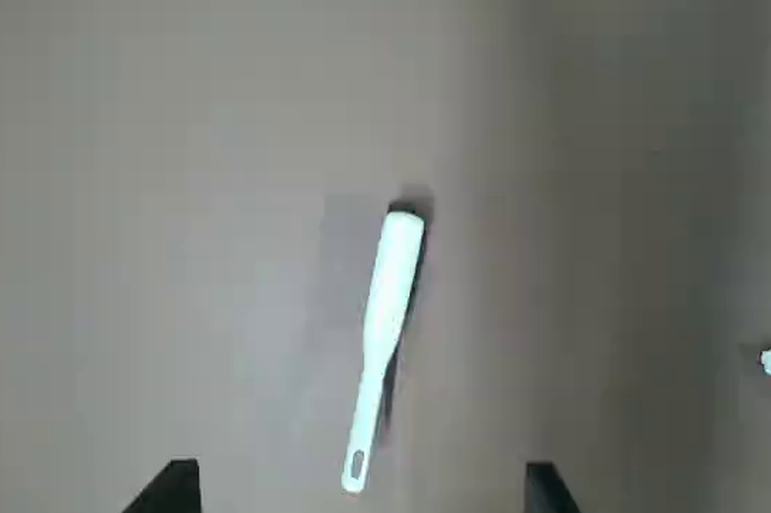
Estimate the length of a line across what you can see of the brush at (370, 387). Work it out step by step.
Actual size ≈ 30.8 cm
Edge pixels: (350, 492), (406, 212)
Size in pixels = √((406 − 350)² + (492 − 212)²) = 286 px
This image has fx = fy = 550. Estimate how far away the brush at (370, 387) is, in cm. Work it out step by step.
Depth = focal length × actual size ÷ size in pixels = 550 × 30.8 ÷ 286 = 59.2 cm
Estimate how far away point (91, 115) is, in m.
0.566
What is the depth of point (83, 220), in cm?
58.5
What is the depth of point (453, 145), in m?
0.563
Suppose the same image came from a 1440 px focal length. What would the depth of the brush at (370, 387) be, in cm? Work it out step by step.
Depth = focal length × actual size ÷ size in pixels = 1440 × 30.8 ÷ 286 = 155.1 cm
